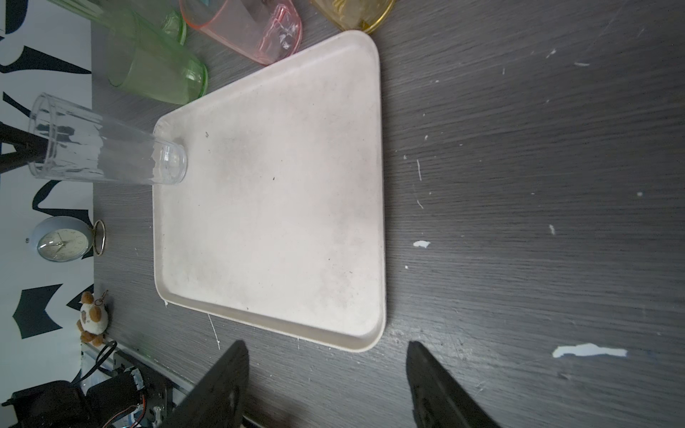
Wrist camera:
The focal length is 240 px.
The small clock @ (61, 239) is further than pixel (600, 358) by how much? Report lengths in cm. 32.5 cm
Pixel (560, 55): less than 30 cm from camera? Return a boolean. true
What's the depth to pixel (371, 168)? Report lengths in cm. 21.7 cm
